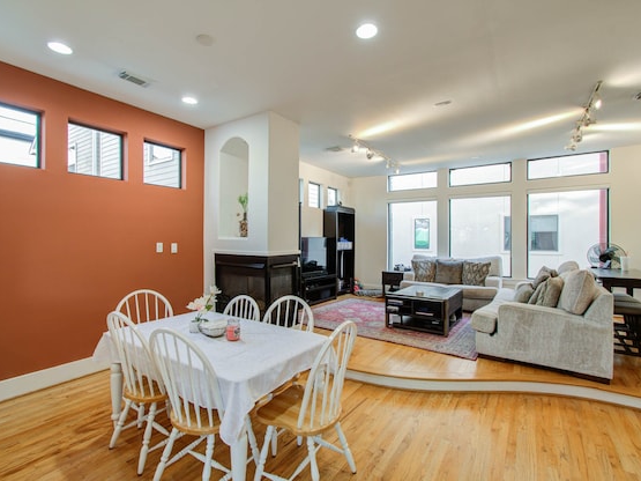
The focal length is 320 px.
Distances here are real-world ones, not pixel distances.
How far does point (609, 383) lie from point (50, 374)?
17.1 feet

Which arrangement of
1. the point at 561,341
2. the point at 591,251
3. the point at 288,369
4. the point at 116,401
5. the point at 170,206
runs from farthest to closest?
the point at 591,251 > the point at 170,206 > the point at 561,341 > the point at 116,401 > the point at 288,369

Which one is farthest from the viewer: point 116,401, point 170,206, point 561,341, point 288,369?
point 170,206

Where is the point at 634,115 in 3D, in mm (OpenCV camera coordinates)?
(3877, -1551, 4063)

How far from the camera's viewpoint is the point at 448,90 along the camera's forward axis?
336 centimetres

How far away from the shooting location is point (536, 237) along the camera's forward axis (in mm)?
6291

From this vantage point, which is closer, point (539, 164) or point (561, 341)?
point (561, 341)

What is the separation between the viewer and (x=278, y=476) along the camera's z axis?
1859 millimetres

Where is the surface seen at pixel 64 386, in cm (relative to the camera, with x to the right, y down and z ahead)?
(-247, 141, 298)

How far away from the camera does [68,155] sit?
10.4ft

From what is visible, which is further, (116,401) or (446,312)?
(446,312)

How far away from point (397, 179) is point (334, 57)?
5313 millimetres

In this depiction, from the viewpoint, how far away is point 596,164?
5742mm

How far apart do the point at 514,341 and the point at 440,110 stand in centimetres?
273

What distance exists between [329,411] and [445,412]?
1.46 metres

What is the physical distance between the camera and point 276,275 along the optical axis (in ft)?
13.2

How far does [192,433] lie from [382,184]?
23.0 ft

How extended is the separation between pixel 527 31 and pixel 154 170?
4108 mm

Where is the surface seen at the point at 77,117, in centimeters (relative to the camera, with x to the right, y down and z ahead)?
(-250, -126, 319)

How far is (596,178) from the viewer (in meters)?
5.65

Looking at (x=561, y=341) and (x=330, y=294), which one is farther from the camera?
(x=330, y=294)

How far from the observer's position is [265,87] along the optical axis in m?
3.26

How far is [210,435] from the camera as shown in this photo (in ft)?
5.38
